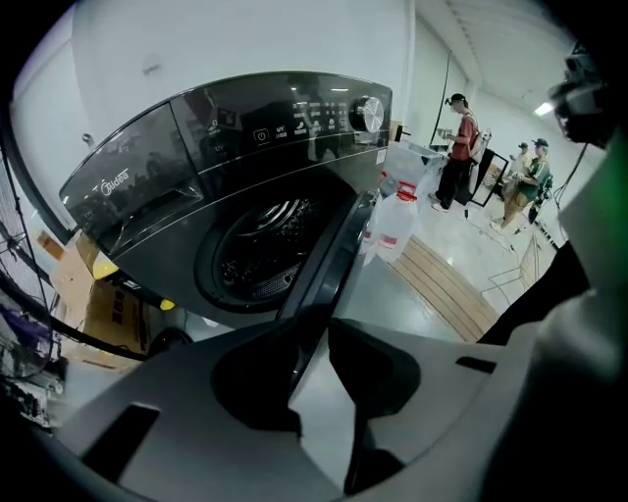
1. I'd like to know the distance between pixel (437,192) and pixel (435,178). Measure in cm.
84.6 centimetres.
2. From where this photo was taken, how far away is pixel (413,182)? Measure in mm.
1080 millimetres.
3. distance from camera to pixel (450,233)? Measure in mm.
1420 millimetres.
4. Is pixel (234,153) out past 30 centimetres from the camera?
No.
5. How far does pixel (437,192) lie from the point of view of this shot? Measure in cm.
182.5 centimetres.
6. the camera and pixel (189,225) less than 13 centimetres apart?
No.
